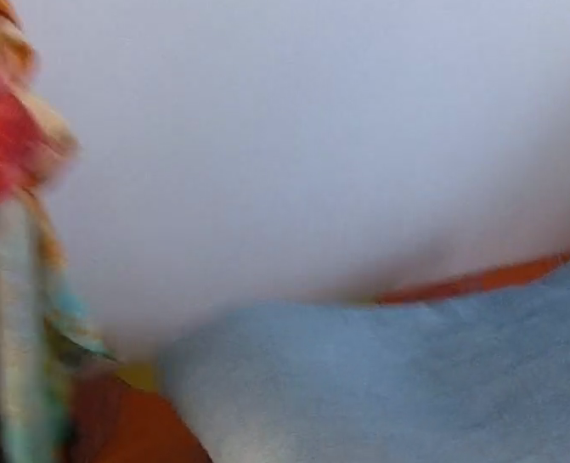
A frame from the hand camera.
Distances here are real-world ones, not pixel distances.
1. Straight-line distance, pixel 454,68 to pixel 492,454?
17.8 cm
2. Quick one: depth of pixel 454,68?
24.0 cm
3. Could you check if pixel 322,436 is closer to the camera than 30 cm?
Yes
